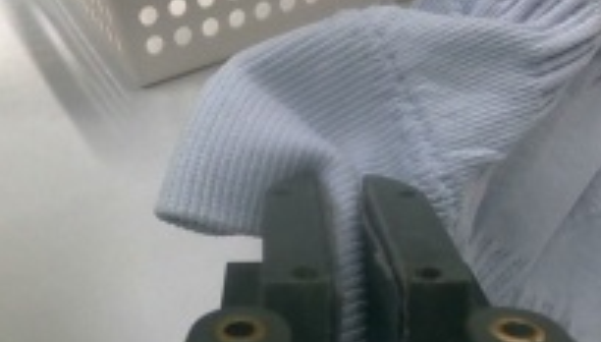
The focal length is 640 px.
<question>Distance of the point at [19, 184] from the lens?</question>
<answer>0.278 m</answer>
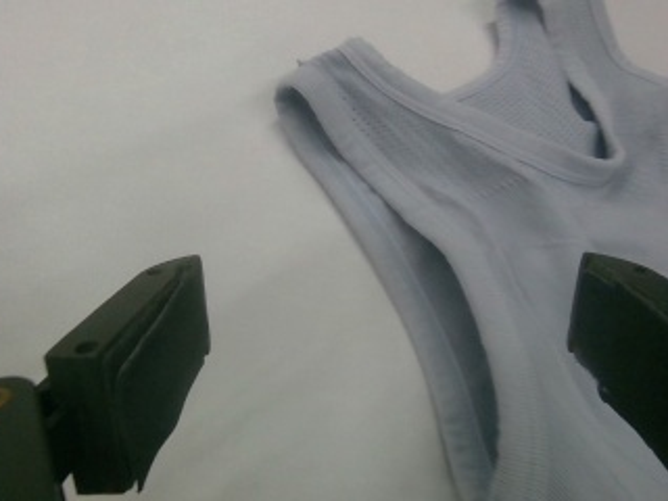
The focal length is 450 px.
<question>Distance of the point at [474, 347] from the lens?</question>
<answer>0.181 m</answer>
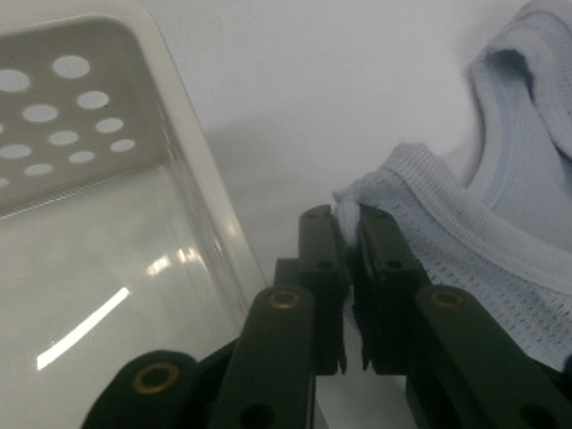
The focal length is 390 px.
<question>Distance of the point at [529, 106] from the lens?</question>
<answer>0.202 m</answer>
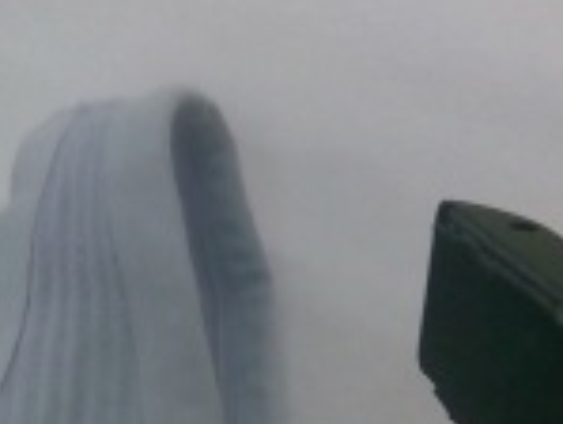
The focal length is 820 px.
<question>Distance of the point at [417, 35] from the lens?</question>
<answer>0.228 m</answer>
